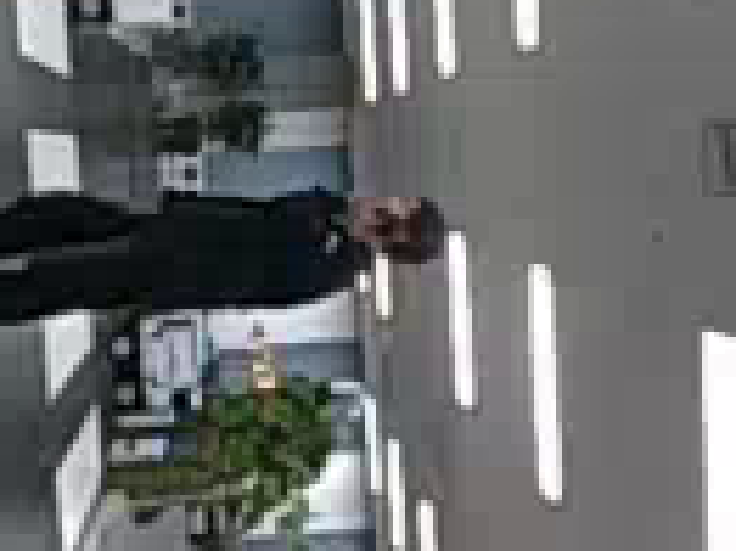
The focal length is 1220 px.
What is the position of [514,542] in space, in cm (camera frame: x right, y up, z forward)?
(91.8, -169.0, 783.9)

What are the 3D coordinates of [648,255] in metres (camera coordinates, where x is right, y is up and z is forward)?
(1.114, 0.082, 4.911)

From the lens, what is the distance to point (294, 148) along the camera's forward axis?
10.89 meters

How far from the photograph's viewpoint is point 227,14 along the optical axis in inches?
421.39

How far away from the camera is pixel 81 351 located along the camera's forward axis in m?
7.76

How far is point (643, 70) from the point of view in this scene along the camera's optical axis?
483.6cm

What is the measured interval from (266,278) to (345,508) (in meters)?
7.34

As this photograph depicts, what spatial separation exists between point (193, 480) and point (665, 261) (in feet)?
16.63

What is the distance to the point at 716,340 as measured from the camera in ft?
13.99

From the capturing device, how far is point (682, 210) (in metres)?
4.50

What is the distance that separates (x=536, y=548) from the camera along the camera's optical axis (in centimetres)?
727.6

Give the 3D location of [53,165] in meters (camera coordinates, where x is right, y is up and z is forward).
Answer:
(-1.910, 0.667, 7.286)

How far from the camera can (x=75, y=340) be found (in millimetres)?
7609

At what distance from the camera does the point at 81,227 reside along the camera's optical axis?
4582 millimetres

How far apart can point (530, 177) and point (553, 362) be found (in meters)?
1.03
